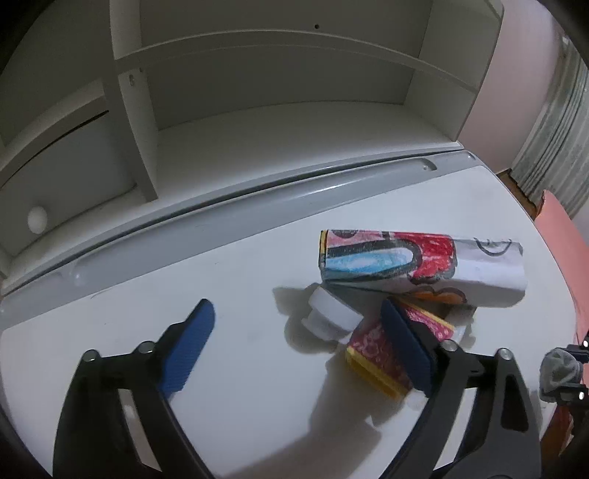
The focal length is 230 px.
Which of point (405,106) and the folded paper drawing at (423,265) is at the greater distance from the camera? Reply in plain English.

Looking at point (405,106) and the folded paper drawing at (423,265), the one further back is point (405,106).

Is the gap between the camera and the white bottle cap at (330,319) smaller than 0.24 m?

yep

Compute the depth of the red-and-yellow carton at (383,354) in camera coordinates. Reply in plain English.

From the look of it, the red-and-yellow carton at (383,354) is 0.096 m from the camera.

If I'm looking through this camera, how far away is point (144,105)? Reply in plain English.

From the lens, point (144,105) is about 0.153 m away.

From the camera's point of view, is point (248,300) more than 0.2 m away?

nope

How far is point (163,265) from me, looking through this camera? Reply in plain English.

In camera coordinates, point (163,265) has a depth of 0.137 m.

